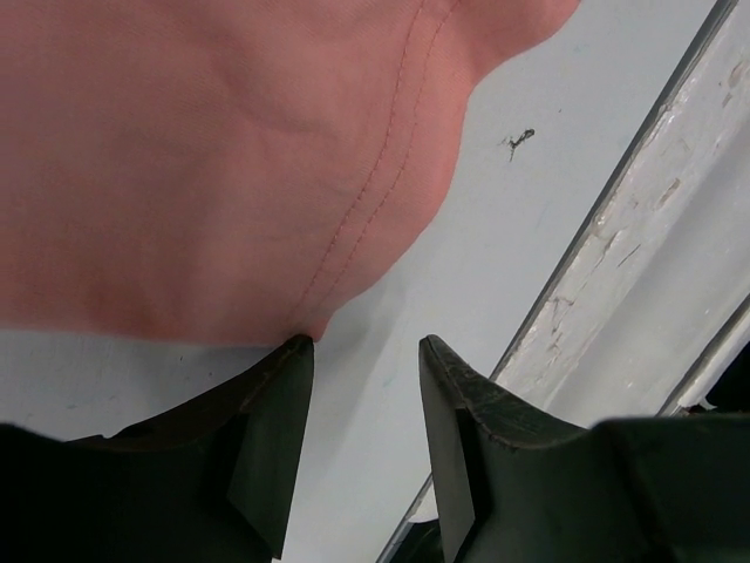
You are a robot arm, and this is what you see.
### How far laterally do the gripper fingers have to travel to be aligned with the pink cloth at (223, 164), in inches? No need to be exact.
left 1

